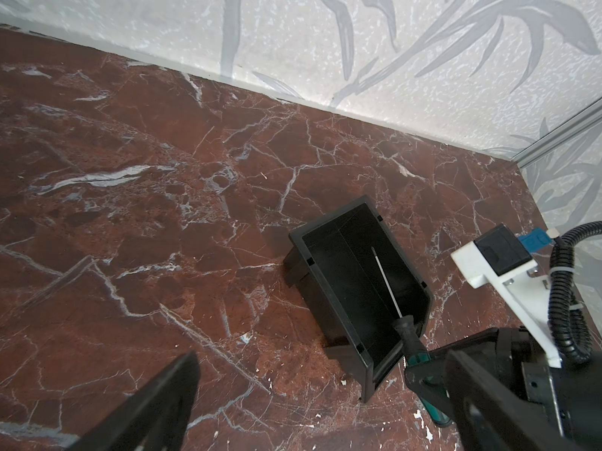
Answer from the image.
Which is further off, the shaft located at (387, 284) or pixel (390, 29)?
pixel (390, 29)
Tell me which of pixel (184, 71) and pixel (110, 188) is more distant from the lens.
pixel (184, 71)
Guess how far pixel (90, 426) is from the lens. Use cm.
21.9
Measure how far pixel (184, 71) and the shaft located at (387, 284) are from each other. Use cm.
42.1
